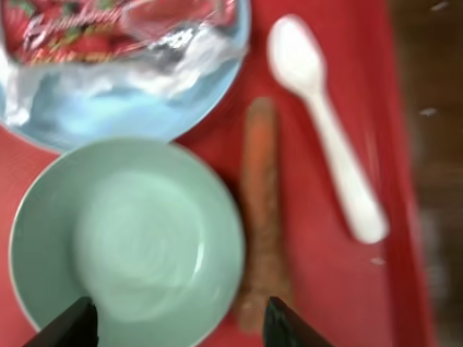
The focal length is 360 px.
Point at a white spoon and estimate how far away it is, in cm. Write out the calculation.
Location: (297, 62)
Edges: (277, 22), (384, 237)
Span in pixels = √((384 − 277)² + (237 − 22)²) = 240 px
Physical span ≈ 16.0 cm
Distance from the camera = focal length × physical span / span in pixels = 360 × 16.0 / 240 = 24.0 cm
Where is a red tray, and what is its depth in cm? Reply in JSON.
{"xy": [360, 294], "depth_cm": 23.4}
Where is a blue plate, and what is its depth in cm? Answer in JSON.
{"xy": [74, 121], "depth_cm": 23.0}
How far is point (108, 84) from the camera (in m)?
0.227
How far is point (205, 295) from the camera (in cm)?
19.9
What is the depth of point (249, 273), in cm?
19.9
